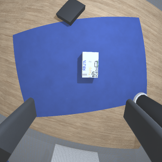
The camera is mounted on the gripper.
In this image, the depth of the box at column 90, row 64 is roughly 39 cm.
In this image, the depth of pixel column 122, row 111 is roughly 51 cm.
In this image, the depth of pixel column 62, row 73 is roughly 47 cm.
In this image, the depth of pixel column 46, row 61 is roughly 45 cm.
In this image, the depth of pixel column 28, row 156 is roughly 146 cm.
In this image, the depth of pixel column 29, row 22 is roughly 41 cm.
